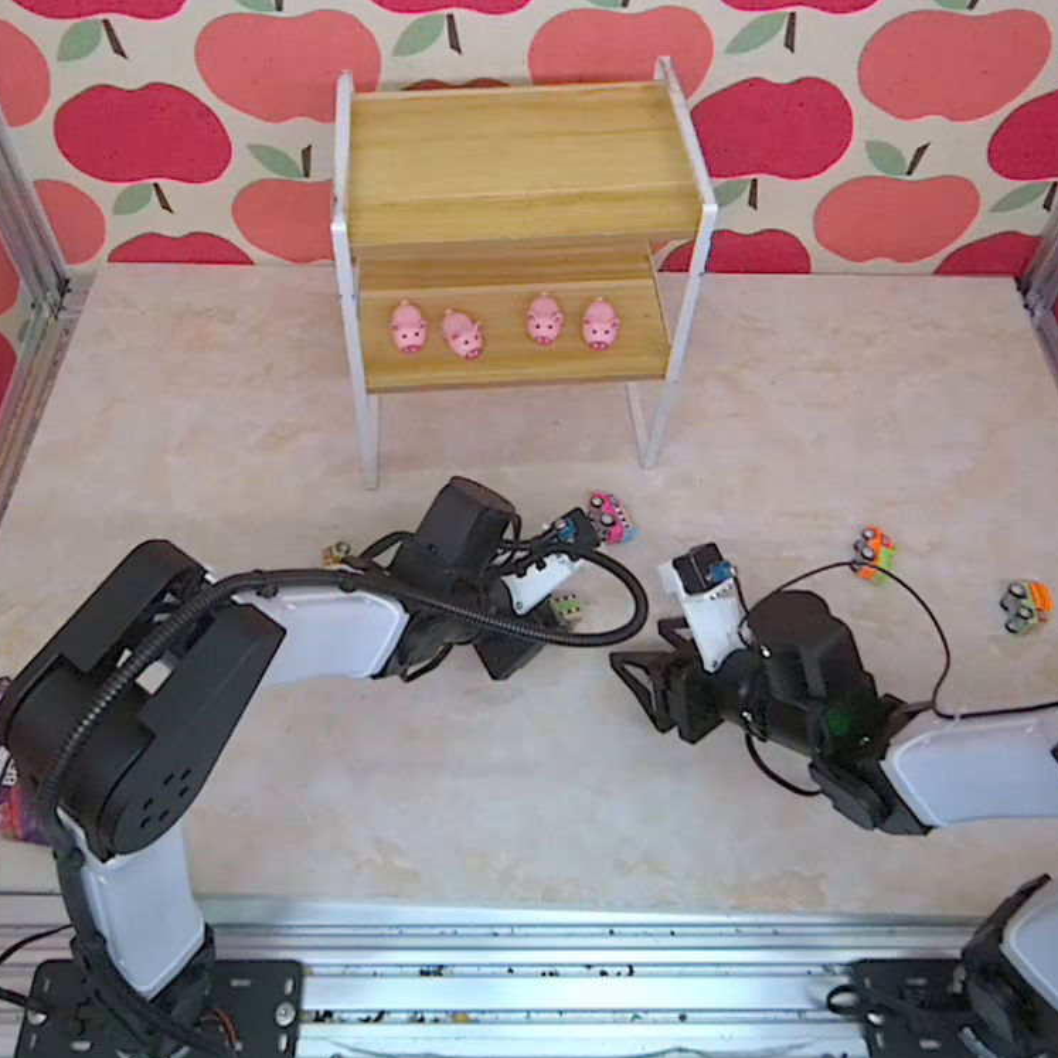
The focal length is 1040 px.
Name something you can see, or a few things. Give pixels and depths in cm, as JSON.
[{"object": "pink toy pig front", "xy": [599, 322], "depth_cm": 95.0}, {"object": "pink toy pig", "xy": [463, 336], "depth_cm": 93.6}, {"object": "pink toy pig", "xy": [408, 329], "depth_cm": 94.3}, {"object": "wooden two-tier shelf white frame", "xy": [492, 235], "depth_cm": 80.2}]
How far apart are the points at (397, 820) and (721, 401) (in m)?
0.545
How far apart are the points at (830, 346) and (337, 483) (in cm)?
57.1
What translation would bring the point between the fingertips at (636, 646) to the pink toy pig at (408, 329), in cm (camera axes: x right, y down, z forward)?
-20.2, -27.9, 3.6
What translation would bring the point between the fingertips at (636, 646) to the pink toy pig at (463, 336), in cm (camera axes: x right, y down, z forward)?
-15.2, -27.3, 2.8
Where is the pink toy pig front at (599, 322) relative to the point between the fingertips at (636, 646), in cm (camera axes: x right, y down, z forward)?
-2.8, -28.6, 4.3
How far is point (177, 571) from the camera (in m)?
0.533
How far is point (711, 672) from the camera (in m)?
0.811
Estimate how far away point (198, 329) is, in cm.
119.6
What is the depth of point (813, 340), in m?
1.175
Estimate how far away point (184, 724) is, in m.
0.489
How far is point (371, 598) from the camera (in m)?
0.668
